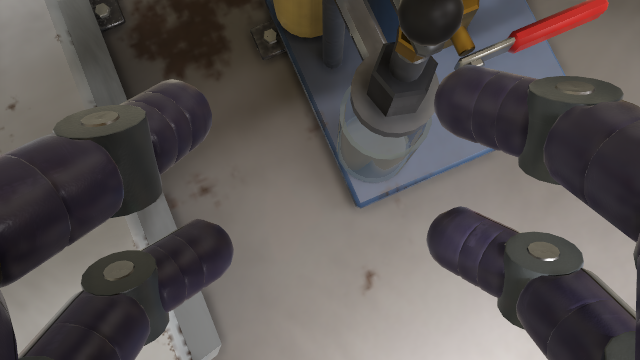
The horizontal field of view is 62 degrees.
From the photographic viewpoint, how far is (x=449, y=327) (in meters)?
0.42

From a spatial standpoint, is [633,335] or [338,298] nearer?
[633,335]

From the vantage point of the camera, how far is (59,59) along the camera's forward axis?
1.154 feet

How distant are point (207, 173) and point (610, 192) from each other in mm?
375

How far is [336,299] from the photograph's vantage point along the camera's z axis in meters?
0.42

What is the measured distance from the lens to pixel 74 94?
34.8 centimetres

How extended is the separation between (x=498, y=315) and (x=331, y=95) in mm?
220

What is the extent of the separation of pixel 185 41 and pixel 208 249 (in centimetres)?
34.7

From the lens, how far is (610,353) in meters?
0.11

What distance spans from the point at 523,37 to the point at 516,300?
0.823 ft

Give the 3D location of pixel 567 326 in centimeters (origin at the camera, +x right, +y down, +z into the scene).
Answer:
(5.5, 3.3, 11.8)

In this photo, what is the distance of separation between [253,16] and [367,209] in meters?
0.20

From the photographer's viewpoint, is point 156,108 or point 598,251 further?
point 598,251

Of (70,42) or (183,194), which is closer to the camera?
(70,42)

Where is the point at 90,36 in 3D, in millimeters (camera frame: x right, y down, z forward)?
(-179, -112, 414)

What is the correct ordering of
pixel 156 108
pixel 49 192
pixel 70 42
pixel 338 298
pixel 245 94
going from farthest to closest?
1. pixel 245 94
2. pixel 338 298
3. pixel 70 42
4. pixel 156 108
5. pixel 49 192

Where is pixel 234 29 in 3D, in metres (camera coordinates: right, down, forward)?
(-0.074, -0.131, 0.460)

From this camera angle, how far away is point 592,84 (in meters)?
0.12

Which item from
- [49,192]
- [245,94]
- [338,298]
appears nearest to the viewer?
[49,192]

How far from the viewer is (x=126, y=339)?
0.13m

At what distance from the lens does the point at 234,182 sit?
0.44m

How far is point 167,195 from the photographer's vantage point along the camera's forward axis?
1.436 ft

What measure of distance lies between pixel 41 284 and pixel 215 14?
0.860 feet
